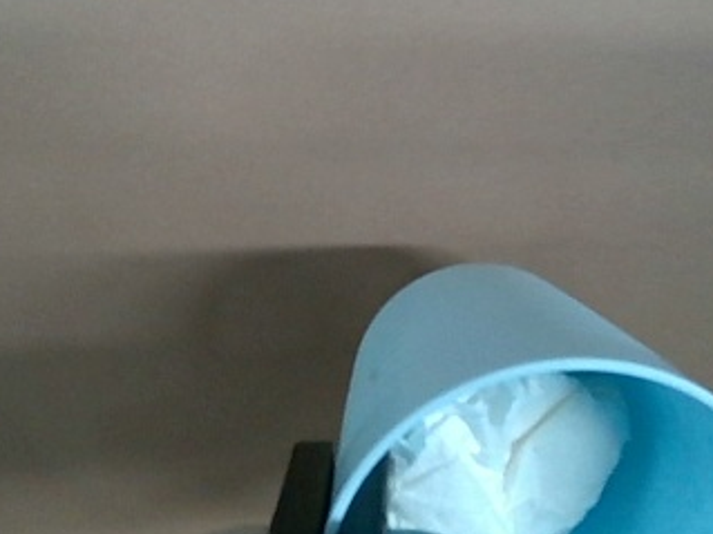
Any idea how far the spot at (65, 141) is from the crumpled white wad located at (512, 463)?
A. 363 mm B. 207 mm C. 118 mm D. 638 mm
C. 118 mm
Please tell me the depth of the spot at (595, 157) as seen from the camera.
A. 217 mm B. 776 mm C. 507 mm D. 332 mm
A. 217 mm
Would you say the spot at (16, 506) or the spot at (65, 141) is farther from the camera?
A. the spot at (65, 141) B. the spot at (16, 506)
B. the spot at (16, 506)
What's the camera depth reading for the spot at (164, 1)?
A. 182 mm B. 93 mm
A. 182 mm
Along the optical axis, what's the offset from the spot at (445, 430) to the spot at (3, 327)?
A. 35 mm B. 20 mm C. 61 mm D. 107 mm
A. 35 mm
Guess how far the crumpled white wad located at (512, 463) is from the lens.
A. 98 mm B. 178 mm C. 54 mm D. 30 mm
B. 178 mm
How far from the camera would you say the spot at (12, 506) is?
A. 58 mm B. 227 mm C. 115 mm
B. 227 mm
Kindly provide the distance between the spot at (445, 430) and the spot at (16, 506).
A. 121 mm B. 189 mm C. 77 mm
A. 121 mm
